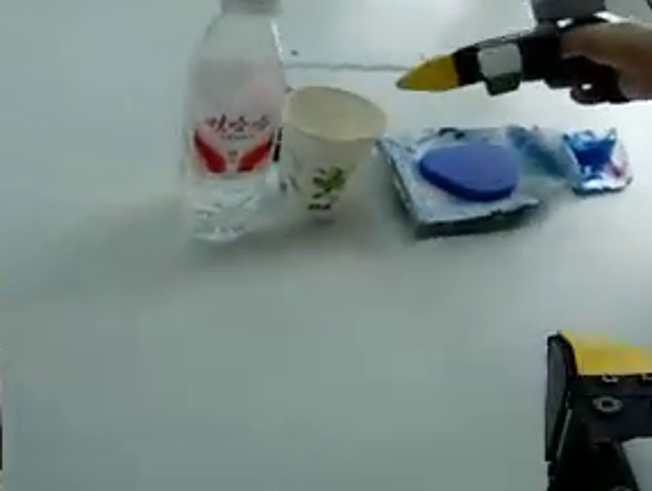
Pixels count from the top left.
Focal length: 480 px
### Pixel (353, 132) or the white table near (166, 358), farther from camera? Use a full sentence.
When pixel (353, 132) and the white table near (166, 358) are compared by camera distance, the farther is pixel (353, 132).

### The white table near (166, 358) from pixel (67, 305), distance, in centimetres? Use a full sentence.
As the crow flies, the white table near (166, 358) to pixel (67, 305) is 6.7 centimetres.

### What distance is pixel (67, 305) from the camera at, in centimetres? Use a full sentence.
Pixel (67, 305) is at a depth of 25.1 centimetres.

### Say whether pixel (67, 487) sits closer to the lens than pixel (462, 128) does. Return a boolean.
True

